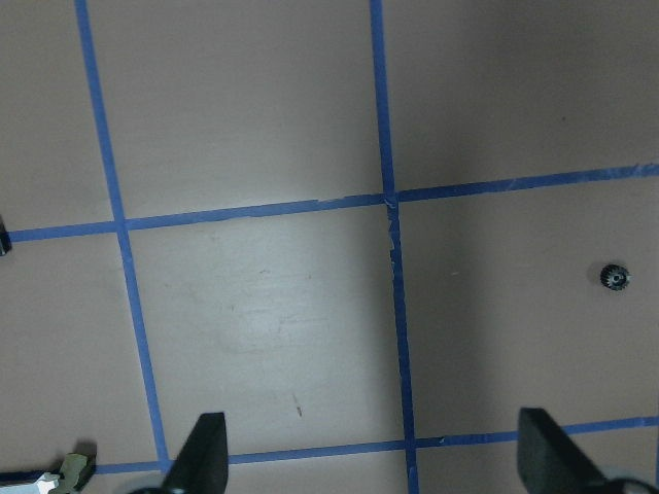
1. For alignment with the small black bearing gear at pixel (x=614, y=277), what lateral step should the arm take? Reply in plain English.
Measured left/right from the fingertips, the small black bearing gear at pixel (x=614, y=277) sits 23.7cm to the right.
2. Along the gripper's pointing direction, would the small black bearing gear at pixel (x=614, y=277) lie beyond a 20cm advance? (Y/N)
Y
